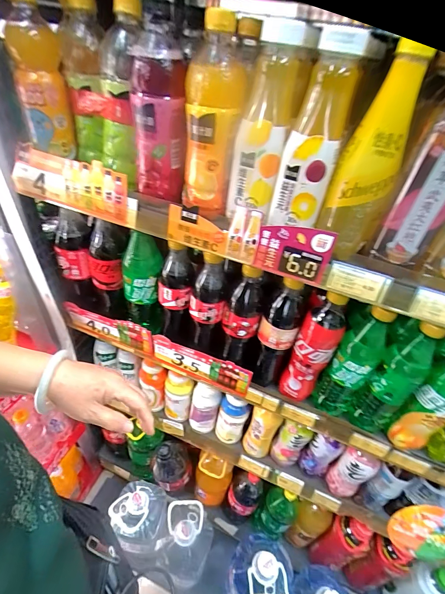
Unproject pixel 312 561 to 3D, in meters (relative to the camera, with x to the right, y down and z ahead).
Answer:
(0.242, 0.710, 0.827)

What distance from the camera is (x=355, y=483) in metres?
0.638

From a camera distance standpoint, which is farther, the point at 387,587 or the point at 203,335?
the point at 387,587

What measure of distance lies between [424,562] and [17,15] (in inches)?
49.62

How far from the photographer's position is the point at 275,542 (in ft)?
2.953

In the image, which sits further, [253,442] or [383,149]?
[253,442]

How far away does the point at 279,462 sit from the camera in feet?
2.338

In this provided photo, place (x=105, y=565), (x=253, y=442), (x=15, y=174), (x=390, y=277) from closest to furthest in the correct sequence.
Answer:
(x=105, y=565), (x=390, y=277), (x=15, y=174), (x=253, y=442)

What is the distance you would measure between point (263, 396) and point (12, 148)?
0.572 meters

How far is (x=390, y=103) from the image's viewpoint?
275 millimetres

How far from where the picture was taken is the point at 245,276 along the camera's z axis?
1.525 feet

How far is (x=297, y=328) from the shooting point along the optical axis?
1.575 feet

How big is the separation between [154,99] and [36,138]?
22.5 centimetres

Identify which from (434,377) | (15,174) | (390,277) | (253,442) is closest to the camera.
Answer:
(390,277)

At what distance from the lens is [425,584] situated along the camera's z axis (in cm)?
70.3

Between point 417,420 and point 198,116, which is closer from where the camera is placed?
point 198,116

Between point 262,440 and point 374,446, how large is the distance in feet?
0.817

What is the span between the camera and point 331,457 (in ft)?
2.093

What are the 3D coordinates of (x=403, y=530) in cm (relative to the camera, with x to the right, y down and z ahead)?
(28.2, 36.3, 48.0)

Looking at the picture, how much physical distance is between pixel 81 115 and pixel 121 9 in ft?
0.456

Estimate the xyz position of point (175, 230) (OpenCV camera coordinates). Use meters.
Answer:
(-0.064, -0.091, 0.421)

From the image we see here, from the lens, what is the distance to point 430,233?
311mm

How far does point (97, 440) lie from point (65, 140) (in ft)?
3.008
